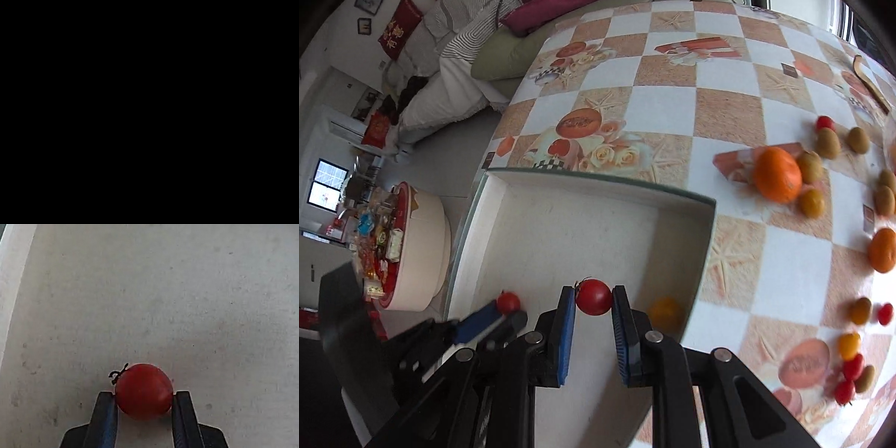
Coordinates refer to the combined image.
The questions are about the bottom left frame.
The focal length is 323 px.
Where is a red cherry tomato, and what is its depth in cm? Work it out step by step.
Position in the image: (143, 391)
Opposite edges: (115, 397), (172, 383)
Size in the image = √((172 - 115)² + (397 - 383)²) = 59 px
Physical size ≈ 2.2 cm
Distance = focal length · physical size / size in the image = 323 · 2.2 / 59 = 12.0 cm
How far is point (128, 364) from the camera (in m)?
0.136
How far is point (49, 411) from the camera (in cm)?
13.1
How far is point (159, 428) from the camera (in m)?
0.127
